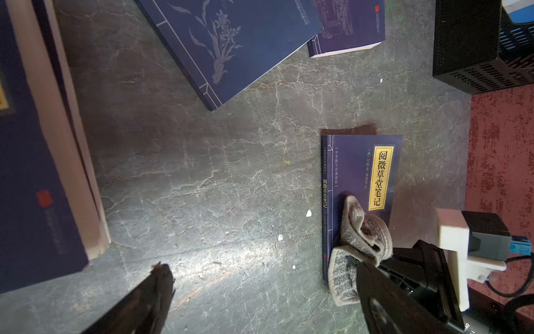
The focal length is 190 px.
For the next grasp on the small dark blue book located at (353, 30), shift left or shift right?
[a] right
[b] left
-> [a]
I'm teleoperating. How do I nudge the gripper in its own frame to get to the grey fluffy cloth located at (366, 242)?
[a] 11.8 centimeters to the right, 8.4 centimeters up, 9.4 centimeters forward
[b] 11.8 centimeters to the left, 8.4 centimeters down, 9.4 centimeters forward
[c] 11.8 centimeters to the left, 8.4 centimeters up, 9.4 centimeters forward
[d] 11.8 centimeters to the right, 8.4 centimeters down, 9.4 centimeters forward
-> [d]
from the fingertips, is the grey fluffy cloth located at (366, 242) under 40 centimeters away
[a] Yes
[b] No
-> [a]
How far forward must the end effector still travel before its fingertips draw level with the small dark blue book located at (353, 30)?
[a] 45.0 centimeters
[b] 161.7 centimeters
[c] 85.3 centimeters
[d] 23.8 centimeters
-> [d]
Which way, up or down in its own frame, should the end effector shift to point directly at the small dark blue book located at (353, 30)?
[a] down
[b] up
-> [b]
